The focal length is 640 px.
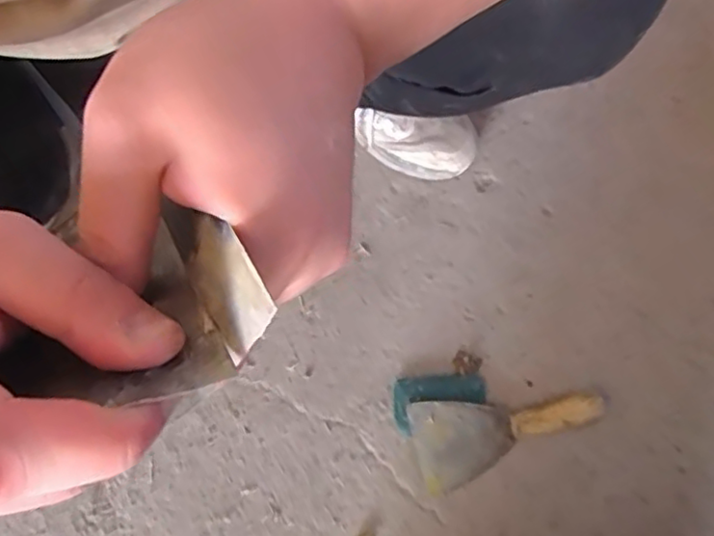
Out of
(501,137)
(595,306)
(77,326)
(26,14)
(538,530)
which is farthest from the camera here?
(501,137)

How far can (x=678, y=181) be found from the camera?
2.523 ft

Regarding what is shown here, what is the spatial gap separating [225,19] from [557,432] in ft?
1.924

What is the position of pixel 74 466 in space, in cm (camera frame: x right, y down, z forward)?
(-6.1, 4.3, 13.7)

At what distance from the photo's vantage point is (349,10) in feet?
0.633

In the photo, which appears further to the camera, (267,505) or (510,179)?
(510,179)

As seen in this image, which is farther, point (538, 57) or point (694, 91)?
point (694, 91)

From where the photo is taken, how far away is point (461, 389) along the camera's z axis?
67.8 centimetres

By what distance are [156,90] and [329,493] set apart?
560 mm

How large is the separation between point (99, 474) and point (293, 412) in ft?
1.799

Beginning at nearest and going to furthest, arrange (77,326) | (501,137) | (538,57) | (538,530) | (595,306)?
(77,326), (538,57), (538,530), (595,306), (501,137)

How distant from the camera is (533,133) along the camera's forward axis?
796mm

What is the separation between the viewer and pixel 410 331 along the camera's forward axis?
2.321ft

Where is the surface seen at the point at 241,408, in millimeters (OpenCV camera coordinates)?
(-124, 150, 683)

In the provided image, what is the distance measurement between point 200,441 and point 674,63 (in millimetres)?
747

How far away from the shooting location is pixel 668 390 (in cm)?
68.1

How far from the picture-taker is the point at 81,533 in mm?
643

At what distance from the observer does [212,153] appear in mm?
162

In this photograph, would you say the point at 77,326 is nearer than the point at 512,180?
Yes

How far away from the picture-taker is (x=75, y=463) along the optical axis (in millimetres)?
137

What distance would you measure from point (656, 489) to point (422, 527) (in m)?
0.243

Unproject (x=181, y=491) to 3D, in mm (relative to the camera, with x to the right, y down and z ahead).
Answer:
(-181, 230, 655)

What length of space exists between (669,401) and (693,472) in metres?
0.073
